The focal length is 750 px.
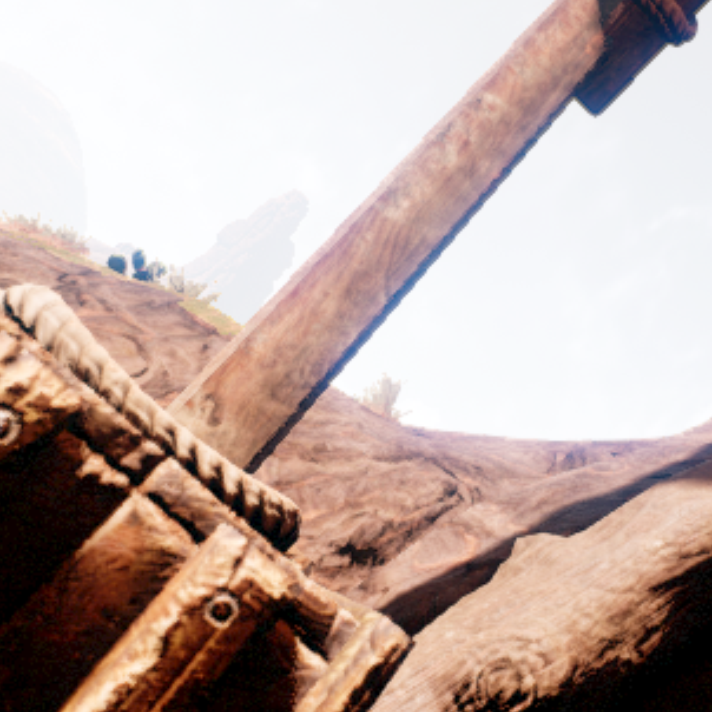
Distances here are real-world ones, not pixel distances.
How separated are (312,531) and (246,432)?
2040mm

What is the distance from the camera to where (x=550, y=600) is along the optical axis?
5.57 feet

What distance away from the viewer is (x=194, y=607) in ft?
2.42

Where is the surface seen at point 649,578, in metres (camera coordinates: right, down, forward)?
(0.71, 0.54, 1.75)

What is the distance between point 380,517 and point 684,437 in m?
1.72

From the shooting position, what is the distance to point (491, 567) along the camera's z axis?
2.15 meters

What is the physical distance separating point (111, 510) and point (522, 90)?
184cm

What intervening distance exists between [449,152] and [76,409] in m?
1.60

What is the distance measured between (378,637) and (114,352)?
3709 mm

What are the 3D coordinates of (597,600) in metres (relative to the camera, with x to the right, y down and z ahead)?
(0.57, 0.57, 1.70)

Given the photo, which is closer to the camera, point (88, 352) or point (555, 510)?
point (88, 352)

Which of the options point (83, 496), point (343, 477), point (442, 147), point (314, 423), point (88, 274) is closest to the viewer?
point (83, 496)

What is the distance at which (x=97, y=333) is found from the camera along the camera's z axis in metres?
4.34

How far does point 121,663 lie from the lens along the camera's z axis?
0.71 metres

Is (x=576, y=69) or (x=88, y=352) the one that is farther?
(x=576, y=69)

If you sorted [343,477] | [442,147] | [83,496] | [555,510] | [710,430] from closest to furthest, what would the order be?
[83,496], [442,147], [555,510], [710,430], [343,477]

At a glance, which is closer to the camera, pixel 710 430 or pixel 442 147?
pixel 442 147

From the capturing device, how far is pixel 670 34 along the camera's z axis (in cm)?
218

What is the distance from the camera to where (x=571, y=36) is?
2239 mm

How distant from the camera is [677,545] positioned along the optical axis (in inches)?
70.5

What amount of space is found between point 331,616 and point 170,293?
463cm

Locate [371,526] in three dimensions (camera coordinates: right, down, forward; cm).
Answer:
(10, 90, 397)

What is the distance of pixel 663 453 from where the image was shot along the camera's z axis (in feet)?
8.81
